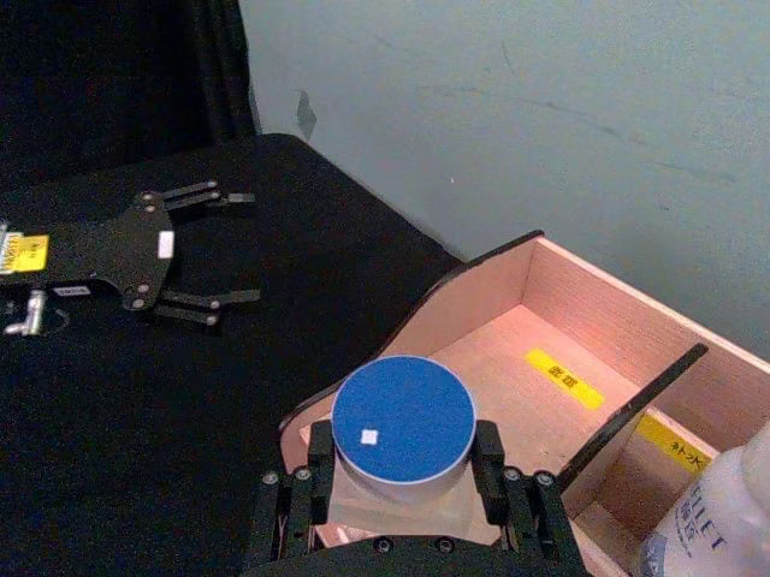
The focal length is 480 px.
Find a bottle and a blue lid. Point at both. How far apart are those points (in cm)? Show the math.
Bottle: at (715, 531), depth ≈ 14.4 cm
Blue lid: at (402, 414), depth ≈ 14.9 cm
Offset in the image plane ≈ 10.2 cm
Depth offset = 14.9 - 14.4 = 0.5 cm
Distance = √(offset in the image plane² + depth offset²) = √(10.2² + 0.5²) = 10.2 cm
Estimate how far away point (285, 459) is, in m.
0.255
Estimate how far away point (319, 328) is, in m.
0.432
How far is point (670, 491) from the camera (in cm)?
21.1
